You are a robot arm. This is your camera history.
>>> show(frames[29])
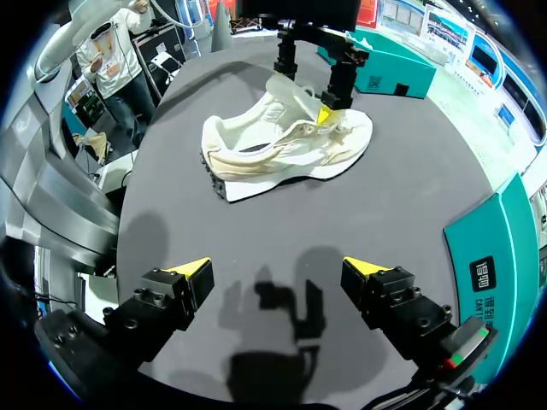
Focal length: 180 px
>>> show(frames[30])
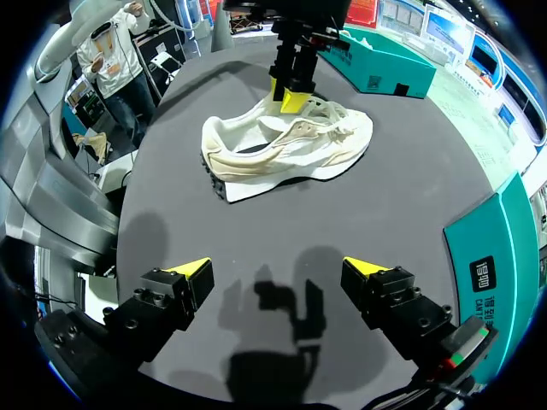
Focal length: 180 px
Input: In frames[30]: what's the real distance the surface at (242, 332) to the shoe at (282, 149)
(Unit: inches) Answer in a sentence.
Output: The shoe at (282, 149) lies at a distance from the surface at (242, 332) of about 9.6 in.
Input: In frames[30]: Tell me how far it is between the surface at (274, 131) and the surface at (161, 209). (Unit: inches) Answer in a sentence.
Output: A string stretched from the surface at (274, 131) to the surface at (161, 209) would measure 9.3 in.
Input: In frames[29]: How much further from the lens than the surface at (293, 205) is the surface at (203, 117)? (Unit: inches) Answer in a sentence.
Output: With the surface at (293, 205) set to zero depth, the surface at (203, 117) sits at 4.8 in.
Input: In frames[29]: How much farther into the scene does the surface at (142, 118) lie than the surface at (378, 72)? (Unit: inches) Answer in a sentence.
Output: The front-to-back separation from the surface at (378, 72) back to the surface at (142, 118) is 28.6 in.
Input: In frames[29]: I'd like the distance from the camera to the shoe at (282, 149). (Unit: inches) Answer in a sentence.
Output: Seen from the camera, the shoe at (282, 149) lies at a depth of 8.4 in.
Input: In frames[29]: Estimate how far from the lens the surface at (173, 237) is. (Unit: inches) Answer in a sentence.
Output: The image puts the surface at (173, 237) at a depth of 10.0 in.
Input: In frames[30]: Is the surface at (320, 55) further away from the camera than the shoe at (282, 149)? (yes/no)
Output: Yes
